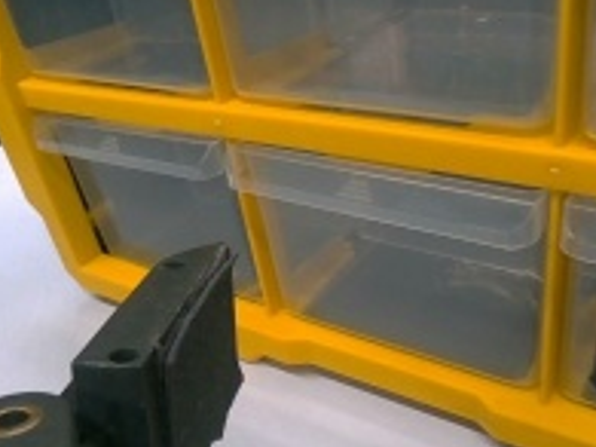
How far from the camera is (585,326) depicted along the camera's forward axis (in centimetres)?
19.6

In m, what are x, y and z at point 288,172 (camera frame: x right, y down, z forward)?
(-0.002, -0.017, 0.229)

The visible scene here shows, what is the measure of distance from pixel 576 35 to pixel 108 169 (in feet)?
0.709

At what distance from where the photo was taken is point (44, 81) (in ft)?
1.003

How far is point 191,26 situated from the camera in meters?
0.238

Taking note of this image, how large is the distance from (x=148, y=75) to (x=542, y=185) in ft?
0.513

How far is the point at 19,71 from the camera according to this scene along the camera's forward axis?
1.015 feet

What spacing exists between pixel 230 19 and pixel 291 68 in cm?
2.6

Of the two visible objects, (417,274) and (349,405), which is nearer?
(417,274)

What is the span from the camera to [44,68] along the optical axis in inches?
11.97

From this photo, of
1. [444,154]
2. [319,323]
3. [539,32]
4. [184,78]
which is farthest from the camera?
[319,323]

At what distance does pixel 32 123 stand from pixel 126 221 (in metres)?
0.059

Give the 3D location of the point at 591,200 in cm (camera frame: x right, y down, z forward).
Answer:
(7.9, -0.6, 17.2)

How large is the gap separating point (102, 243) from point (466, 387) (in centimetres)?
20.9

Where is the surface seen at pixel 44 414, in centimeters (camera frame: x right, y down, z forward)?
(-2.7, 2.0, 7.2)

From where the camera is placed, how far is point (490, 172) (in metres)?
0.185

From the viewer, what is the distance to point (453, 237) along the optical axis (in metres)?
0.193

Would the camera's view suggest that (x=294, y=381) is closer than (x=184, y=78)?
No

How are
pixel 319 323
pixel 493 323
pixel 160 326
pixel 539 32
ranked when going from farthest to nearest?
pixel 319 323, pixel 493 323, pixel 539 32, pixel 160 326

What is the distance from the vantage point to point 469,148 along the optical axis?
0.612ft

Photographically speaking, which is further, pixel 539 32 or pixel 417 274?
pixel 417 274

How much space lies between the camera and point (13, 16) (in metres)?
0.301

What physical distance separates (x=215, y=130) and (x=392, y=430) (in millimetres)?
131
